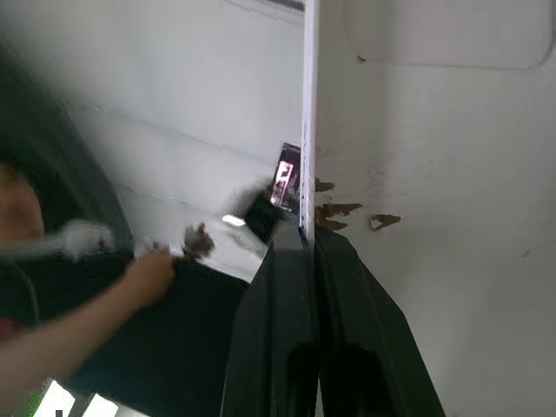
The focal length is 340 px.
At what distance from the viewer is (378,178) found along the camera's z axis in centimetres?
11.7

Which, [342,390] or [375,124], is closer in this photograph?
[342,390]

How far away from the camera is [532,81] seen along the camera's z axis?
123 mm

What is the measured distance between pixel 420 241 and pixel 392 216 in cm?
1.4

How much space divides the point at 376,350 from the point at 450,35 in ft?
0.366

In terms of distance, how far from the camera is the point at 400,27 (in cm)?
11.6

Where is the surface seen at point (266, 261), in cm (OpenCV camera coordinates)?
(-0.2, 1.2, 7.8)

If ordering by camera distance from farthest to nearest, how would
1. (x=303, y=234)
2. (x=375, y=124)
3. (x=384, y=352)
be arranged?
(x=375, y=124) → (x=303, y=234) → (x=384, y=352)

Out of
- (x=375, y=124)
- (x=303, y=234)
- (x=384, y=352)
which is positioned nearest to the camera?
(x=384, y=352)

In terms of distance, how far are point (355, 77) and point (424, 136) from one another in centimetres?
3.1

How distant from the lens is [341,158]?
0.114 meters

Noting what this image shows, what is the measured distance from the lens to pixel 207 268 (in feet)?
2.559

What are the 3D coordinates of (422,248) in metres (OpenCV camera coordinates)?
(0.053, 0.014, 0.121)

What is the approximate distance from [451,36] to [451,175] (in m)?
0.048

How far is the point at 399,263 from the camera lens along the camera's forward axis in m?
0.121

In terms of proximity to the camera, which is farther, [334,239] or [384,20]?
[384,20]

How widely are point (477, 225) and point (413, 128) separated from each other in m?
0.042

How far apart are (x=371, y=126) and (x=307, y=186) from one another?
0.140 feet

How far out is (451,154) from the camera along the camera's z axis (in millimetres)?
119

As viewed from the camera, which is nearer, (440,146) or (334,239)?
(334,239)

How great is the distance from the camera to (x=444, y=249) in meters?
0.122

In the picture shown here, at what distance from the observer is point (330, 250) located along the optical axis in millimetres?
75

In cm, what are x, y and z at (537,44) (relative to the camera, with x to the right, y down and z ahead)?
(9.5, -5.9, 12.3)
